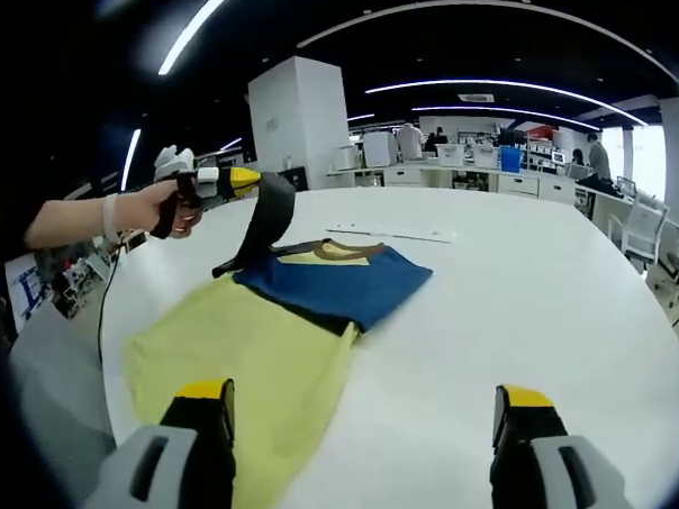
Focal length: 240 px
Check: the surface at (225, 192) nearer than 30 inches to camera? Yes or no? Yes
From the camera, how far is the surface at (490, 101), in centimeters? Around 408.9 centimeters.
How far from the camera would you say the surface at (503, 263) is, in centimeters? Roughly 30.8 centimeters from the viewpoint.
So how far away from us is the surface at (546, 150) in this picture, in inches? About 131.2 inches.
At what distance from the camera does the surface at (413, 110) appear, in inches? Close to 207.1 inches.
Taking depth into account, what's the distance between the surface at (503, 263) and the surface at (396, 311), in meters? 0.206 meters
